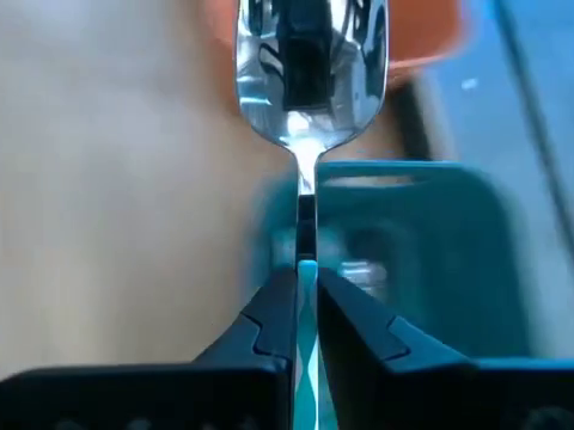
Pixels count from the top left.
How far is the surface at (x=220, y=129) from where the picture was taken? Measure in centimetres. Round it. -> 24 centimeters.
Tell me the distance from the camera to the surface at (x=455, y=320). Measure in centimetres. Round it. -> 24 centimeters.
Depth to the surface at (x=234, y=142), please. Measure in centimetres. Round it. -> 24 centimeters.
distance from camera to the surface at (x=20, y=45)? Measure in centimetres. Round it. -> 21 centimeters.
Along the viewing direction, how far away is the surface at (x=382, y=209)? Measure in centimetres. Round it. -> 23 centimeters.
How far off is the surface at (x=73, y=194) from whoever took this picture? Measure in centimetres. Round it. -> 21 centimeters.
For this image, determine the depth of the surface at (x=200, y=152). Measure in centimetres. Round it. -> 23 centimeters.
